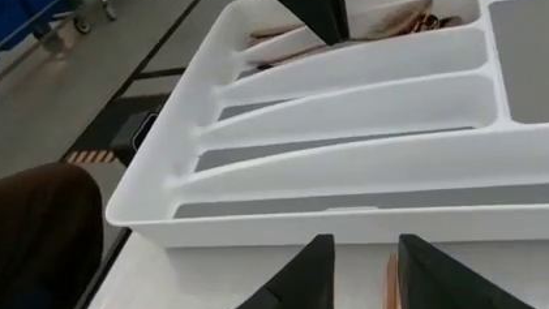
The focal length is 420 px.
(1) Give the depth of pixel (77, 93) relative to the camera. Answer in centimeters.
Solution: Maybe 273.3 centimeters.
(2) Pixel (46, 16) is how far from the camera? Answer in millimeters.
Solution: Pixel (46, 16) sits about 3231 millimeters away.
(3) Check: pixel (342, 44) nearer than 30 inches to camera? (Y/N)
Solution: Y.
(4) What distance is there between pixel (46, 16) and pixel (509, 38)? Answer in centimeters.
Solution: 350.5 centimeters or so.
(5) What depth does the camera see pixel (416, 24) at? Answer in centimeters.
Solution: Around 36.1 centimeters.
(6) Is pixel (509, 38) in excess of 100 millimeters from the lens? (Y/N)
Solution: Y.
